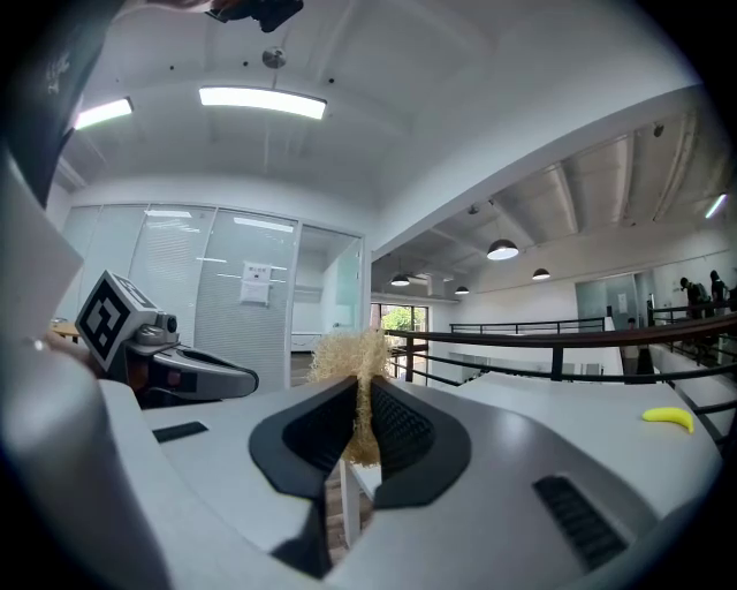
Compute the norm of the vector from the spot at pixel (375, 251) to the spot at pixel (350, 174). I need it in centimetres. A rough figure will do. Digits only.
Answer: 146
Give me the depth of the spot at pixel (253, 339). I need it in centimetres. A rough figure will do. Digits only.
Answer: 182
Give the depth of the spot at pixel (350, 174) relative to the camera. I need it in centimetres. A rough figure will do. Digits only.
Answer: 265
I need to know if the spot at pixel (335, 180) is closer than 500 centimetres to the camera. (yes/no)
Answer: Yes
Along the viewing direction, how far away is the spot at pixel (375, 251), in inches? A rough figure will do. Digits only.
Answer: 106
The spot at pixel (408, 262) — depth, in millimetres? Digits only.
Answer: 6347
